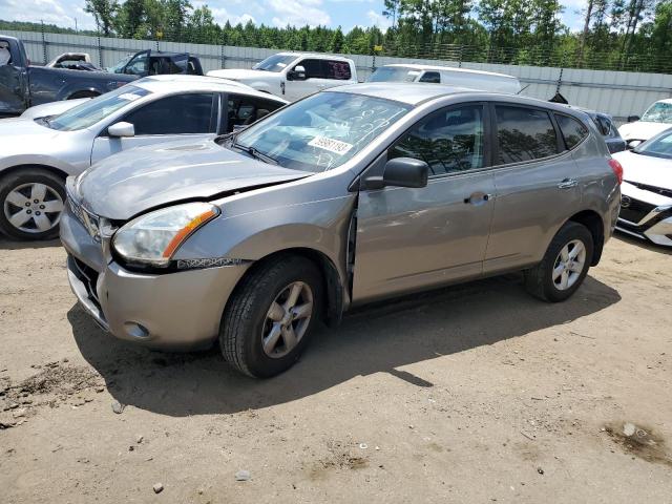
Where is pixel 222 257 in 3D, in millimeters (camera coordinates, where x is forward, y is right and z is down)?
(3045, -598, 30)

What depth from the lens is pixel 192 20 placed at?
2645 inches

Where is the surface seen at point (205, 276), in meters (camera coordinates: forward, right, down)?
(3.03, -0.68, 0.13)

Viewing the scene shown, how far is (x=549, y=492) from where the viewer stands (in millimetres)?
2814

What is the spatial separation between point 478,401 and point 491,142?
1.92 m

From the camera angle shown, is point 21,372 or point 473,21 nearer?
point 21,372

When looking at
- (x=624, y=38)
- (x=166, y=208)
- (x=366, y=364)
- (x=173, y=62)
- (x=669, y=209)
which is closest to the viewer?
(x=166, y=208)

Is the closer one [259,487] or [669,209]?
[259,487]

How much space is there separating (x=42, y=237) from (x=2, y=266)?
0.67 m

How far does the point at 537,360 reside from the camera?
4.16m

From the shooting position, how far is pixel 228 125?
637 cm

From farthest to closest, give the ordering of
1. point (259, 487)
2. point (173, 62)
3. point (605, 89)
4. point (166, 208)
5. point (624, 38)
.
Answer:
point (624, 38) → point (605, 89) → point (173, 62) → point (166, 208) → point (259, 487)

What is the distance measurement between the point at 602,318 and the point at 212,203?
365 cm

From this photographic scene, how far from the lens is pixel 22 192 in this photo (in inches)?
211

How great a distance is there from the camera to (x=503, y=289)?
5.44 m

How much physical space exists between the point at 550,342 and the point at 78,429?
335 centimetres

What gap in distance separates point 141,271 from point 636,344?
12.5ft

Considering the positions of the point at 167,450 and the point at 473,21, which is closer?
the point at 167,450

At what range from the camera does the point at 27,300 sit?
4.27 meters

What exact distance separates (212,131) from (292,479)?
14.3 ft

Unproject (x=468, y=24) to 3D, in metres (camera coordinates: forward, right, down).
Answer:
(49.03, 11.23, -19.22)

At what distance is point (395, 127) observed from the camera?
3803 mm

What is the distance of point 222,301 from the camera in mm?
3135
